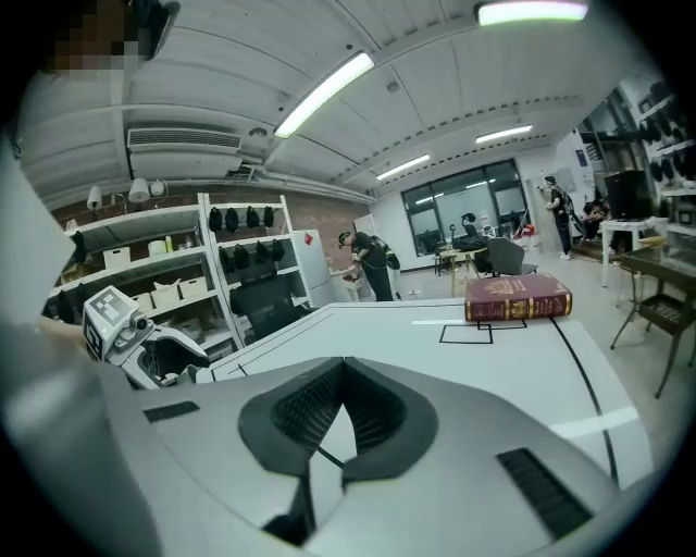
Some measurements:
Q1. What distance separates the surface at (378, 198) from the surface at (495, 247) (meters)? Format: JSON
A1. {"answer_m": 4.22}

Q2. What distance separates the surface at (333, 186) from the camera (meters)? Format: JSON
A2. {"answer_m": 3.32}

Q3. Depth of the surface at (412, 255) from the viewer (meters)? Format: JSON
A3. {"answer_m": 4.86}

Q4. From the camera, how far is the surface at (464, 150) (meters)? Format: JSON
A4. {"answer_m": 3.00}

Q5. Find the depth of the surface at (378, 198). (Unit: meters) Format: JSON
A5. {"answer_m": 4.95}

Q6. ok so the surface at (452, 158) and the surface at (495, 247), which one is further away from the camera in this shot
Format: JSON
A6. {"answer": "surface at (452, 158)"}

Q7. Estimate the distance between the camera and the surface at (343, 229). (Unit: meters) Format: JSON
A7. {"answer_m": 4.08}

